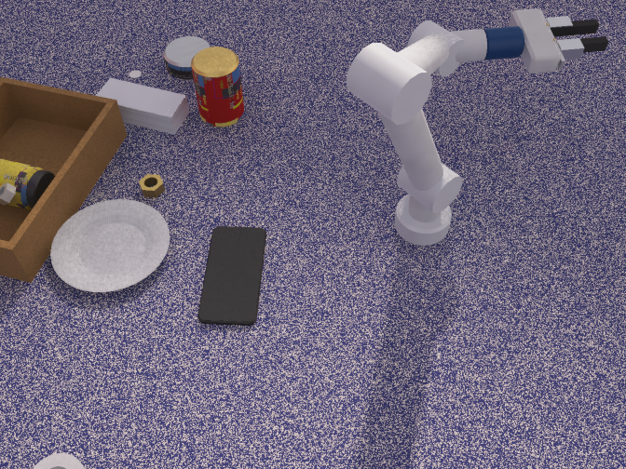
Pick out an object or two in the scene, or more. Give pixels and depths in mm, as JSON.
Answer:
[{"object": "nut", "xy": [150, 181], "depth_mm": 1053}, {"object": "plate", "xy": [110, 246], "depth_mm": 982}, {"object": "phone", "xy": [233, 276], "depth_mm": 943}, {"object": "can", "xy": [218, 86], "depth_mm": 1066}]

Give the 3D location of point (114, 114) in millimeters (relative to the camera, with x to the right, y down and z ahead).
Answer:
(-306, -184, 1070)

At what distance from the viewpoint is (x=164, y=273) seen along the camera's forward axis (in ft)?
3.142

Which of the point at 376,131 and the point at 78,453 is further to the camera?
the point at 376,131

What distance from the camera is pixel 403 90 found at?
2.220 feet

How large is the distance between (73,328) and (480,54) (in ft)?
2.269

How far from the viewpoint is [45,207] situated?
94.2 cm

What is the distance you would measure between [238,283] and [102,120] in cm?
33.6

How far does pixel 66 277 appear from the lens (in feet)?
3.069

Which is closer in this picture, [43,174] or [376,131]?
[43,174]

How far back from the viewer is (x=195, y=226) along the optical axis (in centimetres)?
100.8

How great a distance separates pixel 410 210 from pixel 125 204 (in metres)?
0.414

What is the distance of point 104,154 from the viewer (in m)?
1.069

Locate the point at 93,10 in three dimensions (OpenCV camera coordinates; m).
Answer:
(-0.423, -0.432, 1.342)

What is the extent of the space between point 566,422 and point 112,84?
0.854m

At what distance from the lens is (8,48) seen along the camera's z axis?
49.95 inches

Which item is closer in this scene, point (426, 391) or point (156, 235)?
point (426, 391)

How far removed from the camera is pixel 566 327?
35.47 inches
